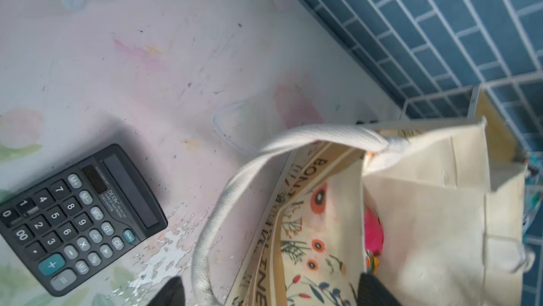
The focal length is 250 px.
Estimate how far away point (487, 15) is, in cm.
41.8
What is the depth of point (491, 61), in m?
0.49
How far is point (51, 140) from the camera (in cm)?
31.7
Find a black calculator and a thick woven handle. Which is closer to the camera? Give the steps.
Black calculator: at (75, 221), depth ≈ 30.7 cm
Thick woven handle: at (354, 137), depth ≈ 20.0 cm
Depths: 20.0 < 30.7
Answer: thick woven handle
